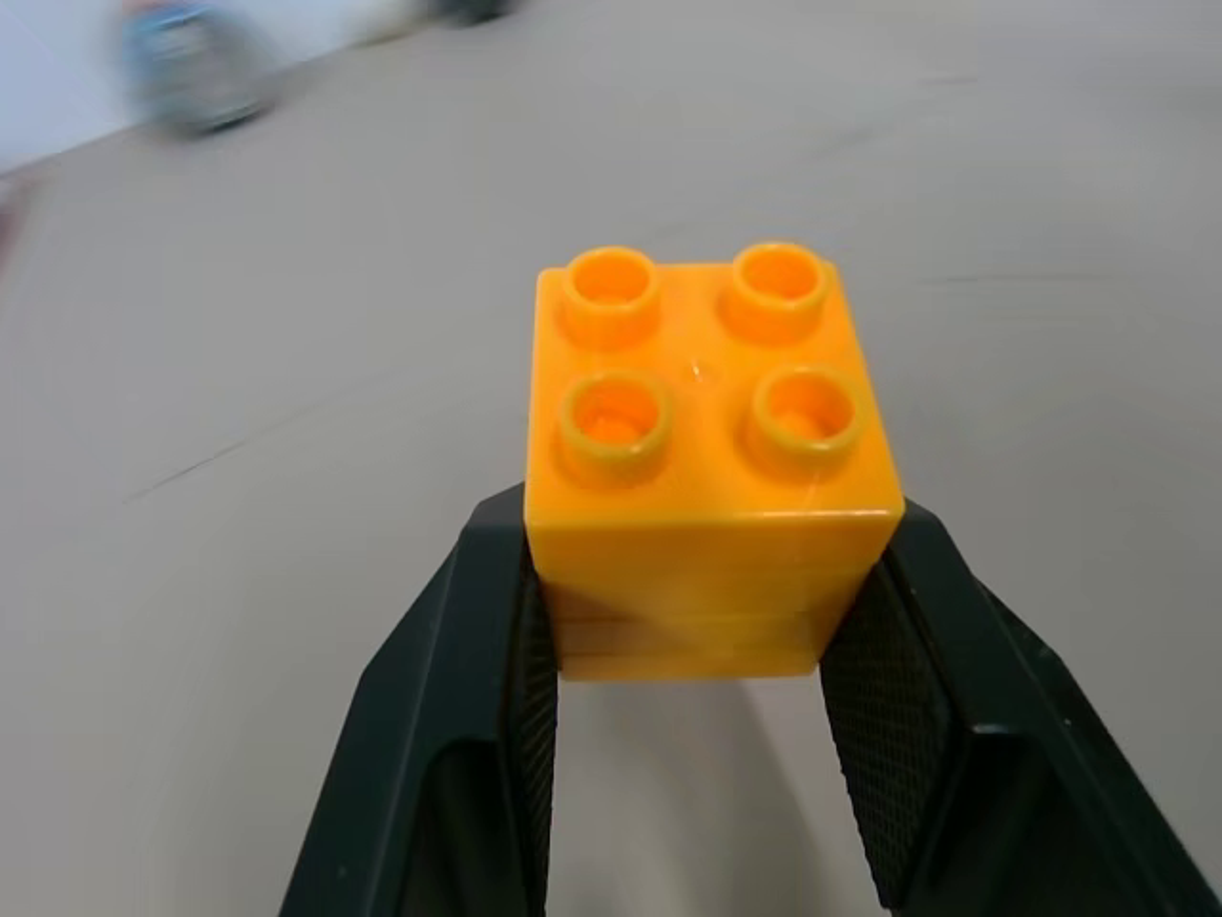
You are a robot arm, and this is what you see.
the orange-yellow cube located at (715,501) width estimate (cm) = 3.3
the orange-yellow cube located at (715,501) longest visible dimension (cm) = 4.6
